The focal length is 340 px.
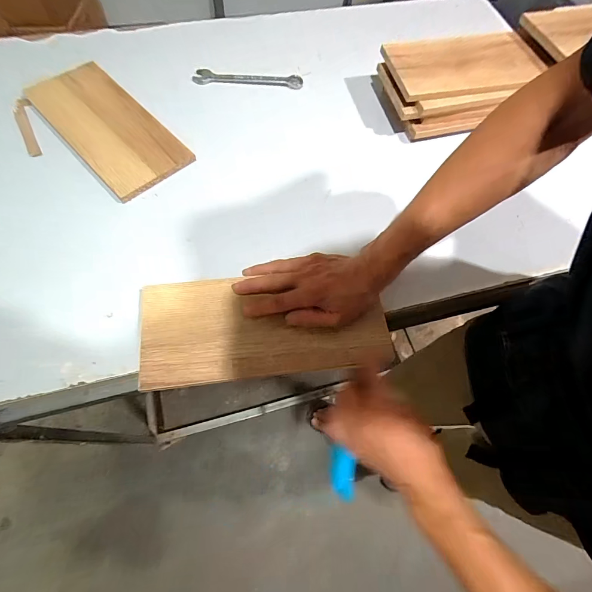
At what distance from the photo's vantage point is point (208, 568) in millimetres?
1060

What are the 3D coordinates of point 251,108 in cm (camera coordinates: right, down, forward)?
(-9.1, -38.4, 69.8)

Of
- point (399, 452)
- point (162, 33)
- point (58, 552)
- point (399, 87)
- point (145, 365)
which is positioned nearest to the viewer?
point (399, 452)

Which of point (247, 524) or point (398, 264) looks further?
point (247, 524)

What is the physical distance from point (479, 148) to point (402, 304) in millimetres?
201

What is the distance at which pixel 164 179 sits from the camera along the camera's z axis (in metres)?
0.515

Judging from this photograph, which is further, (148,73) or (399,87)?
(148,73)

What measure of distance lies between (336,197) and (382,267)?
183mm

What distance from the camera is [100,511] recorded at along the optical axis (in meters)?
1.097

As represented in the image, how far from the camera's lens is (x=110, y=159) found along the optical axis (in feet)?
1.701

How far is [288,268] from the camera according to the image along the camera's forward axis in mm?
425

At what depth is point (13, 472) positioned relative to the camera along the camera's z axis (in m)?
1.127

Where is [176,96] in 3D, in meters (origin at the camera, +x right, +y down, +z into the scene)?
(-0.232, -0.386, 0.659)

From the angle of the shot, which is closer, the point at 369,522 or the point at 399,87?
the point at 399,87

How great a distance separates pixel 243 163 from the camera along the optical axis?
2.549 ft

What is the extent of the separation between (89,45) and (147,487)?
49.53 inches

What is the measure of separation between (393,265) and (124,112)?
51.5cm

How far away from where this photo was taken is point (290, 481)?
3.827ft

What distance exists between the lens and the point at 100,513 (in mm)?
1094

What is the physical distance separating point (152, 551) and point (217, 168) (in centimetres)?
115.1

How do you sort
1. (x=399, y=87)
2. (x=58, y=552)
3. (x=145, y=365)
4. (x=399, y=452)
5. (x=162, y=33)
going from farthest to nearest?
1. (x=58, y=552)
2. (x=162, y=33)
3. (x=399, y=87)
4. (x=145, y=365)
5. (x=399, y=452)

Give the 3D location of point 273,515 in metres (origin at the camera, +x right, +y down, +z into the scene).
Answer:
(-0.075, 0.731, 1.135)

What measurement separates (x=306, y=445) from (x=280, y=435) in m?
0.097
